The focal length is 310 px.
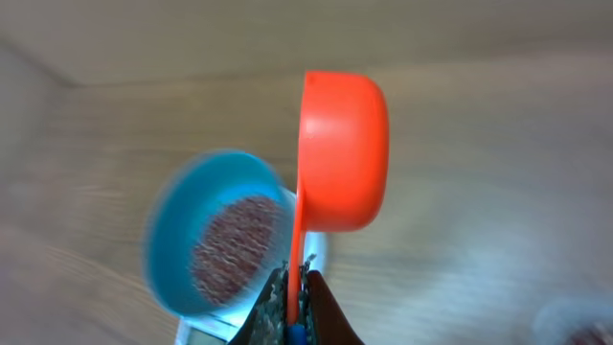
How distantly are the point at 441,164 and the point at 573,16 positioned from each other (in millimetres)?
193

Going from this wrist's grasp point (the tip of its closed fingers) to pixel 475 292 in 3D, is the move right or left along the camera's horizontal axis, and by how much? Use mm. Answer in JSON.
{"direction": "right", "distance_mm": 156}

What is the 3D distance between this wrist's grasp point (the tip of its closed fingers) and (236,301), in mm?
241

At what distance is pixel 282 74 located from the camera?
0.513 metres

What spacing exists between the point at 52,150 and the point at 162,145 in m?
0.384

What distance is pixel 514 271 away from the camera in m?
0.275

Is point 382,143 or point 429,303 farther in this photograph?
point 429,303

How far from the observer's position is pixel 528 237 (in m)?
0.282

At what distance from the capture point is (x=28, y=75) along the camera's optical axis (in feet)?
2.516

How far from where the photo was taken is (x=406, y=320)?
29.4 cm

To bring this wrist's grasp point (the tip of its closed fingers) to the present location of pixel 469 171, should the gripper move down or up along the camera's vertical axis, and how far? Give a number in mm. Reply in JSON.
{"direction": "up", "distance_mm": 35}

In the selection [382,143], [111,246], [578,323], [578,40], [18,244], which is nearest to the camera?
[382,143]

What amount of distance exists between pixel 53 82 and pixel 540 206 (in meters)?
1.065

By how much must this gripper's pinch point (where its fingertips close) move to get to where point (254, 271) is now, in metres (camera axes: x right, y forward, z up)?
(-0.051, 0.224, -0.068)

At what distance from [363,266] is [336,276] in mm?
31

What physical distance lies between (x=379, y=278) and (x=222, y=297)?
0.529 ft

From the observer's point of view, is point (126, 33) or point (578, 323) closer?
point (578, 323)

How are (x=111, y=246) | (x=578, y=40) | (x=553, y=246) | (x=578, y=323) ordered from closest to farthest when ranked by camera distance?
(x=578, y=323) < (x=553, y=246) < (x=578, y=40) < (x=111, y=246)

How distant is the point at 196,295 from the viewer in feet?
1.052

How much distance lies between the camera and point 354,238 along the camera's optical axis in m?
0.348

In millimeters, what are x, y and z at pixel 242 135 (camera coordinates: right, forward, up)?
(-96, 490, 56)

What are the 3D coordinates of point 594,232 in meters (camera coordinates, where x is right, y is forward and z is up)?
(0.249, 0.265, -0.053)

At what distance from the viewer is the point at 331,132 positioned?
0.096 meters

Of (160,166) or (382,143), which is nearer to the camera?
(382,143)

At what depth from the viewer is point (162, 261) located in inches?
13.14

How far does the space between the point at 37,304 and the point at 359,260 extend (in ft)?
1.833

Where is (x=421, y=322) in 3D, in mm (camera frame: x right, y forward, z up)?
(110, 289, -141)
